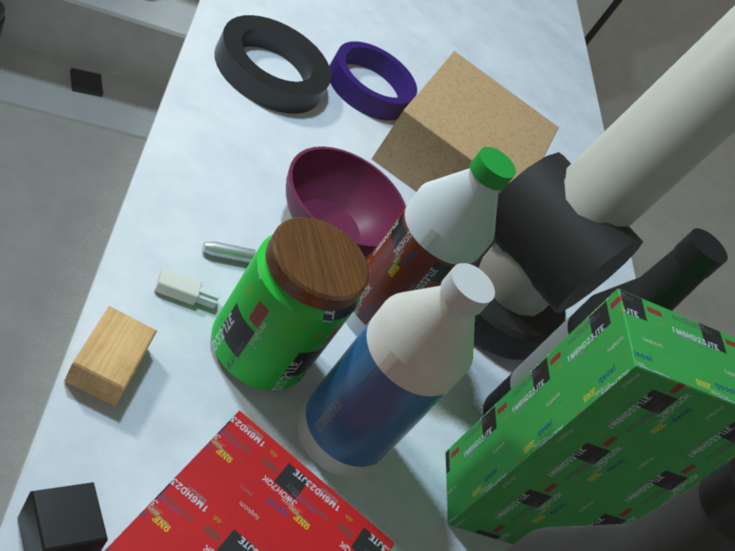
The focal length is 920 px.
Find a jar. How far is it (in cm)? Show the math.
Position in the image: (289, 303)
Edge pixels: (242, 381), (338, 228)
Size in the image = √((338 - 242)² + (381 - 228)²) = 181 px
Physical size ≈ 12.6 cm
Depth = focal length · physical size / size in the image = 920 · 12.6 / 181 = 64.0 cm
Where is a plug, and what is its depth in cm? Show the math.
Position in the image: (185, 289)
Edge pixels: (157, 279), (217, 300)
Size in the image = √((217 - 157)² + (300 - 279)²) = 64 px
Physical size ≈ 4.6 cm
Depth = focal length · physical size / size in the image = 920 · 4.6 / 64 = 66.1 cm
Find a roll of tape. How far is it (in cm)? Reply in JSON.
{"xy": [378, 66], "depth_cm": 99.8}
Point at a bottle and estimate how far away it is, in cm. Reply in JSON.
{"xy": [436, 233], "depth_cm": 65.4}
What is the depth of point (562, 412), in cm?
57.5
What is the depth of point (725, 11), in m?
4.335
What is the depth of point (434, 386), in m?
0.567
